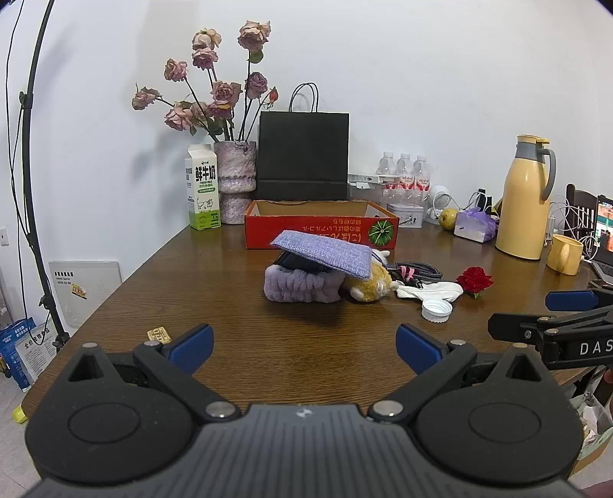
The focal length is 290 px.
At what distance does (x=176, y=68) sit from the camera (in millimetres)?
570

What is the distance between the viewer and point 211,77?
0.756m

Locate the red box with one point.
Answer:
(322, 230)

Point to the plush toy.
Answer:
(370, 285)

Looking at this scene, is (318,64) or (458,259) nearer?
(458,259)

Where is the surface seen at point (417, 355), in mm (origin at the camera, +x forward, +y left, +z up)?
(115, -50, -44)

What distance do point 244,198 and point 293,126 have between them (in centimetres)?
24.6

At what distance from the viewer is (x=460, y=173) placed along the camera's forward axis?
92.1 centimetres

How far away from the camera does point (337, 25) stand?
72.4cm

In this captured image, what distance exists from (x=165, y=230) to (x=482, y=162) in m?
1.200

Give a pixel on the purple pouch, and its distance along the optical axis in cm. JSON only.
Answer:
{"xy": [324, 253], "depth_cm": 27.0}

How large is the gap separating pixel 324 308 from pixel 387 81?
82.3 centimetres

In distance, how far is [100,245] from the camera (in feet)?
2.940

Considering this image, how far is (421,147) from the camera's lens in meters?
0.883

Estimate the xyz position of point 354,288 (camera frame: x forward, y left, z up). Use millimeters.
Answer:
(373, -65, -43)

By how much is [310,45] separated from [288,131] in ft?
1.136

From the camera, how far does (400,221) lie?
813mm

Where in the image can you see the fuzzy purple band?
(301,285)

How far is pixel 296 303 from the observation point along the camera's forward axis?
1.247 ft

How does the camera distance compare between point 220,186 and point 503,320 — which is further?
point 220,186

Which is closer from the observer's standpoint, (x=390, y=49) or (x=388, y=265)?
(x=388, y=265)
